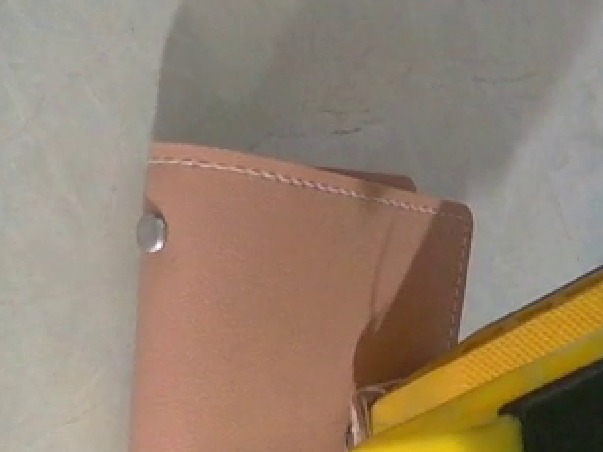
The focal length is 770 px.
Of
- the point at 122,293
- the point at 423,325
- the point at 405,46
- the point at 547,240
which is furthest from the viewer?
the point at 547,240

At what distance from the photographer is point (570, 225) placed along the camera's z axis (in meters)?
0.24

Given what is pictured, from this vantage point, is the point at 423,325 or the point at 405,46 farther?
the point at 405,46

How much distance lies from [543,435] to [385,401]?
60 mm

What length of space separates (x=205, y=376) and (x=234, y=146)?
4.9cm

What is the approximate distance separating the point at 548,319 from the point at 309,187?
52mm

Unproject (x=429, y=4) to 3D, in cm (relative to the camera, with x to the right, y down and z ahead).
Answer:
(3.2, -5.5, 19.8)

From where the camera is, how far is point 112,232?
0.14m

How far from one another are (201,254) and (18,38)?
0.155 ft

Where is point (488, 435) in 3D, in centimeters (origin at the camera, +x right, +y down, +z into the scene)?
(2.4, 2.7, 9.7)

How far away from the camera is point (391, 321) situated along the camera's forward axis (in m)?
0.16

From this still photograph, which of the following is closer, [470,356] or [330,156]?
[470,356]

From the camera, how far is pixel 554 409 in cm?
9.4

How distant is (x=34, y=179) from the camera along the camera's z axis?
13.1 cm

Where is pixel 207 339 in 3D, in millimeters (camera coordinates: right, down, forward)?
(-16, 20, 133)

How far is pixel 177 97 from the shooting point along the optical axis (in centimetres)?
15.0

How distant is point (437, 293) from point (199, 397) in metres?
0.06

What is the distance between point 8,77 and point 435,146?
0.11m

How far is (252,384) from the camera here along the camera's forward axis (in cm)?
13.9

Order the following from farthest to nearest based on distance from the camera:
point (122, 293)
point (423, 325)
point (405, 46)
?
point (405, 46) > point (423, 325) > point (122, 293)

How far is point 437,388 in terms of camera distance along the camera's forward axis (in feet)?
0.48

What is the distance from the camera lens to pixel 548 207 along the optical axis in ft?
0.75
